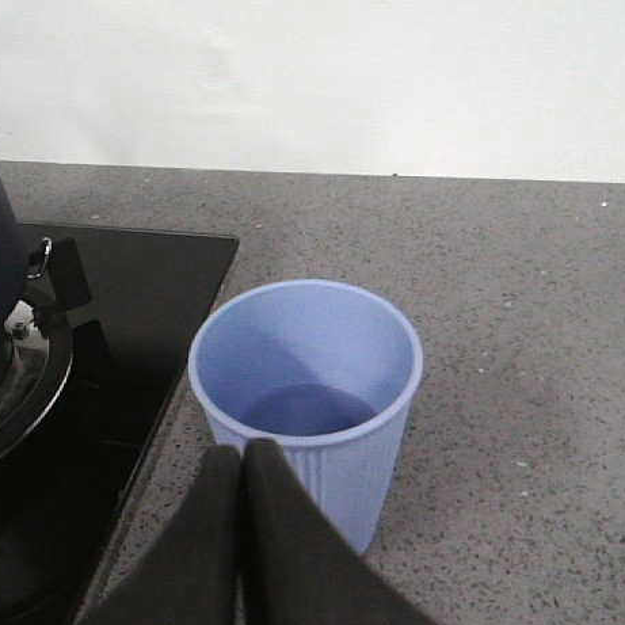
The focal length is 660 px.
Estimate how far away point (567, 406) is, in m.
0.339
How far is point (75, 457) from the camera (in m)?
0.339
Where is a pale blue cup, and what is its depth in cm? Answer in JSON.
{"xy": [308, 365], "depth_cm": 28.7}
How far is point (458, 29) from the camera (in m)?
0.446
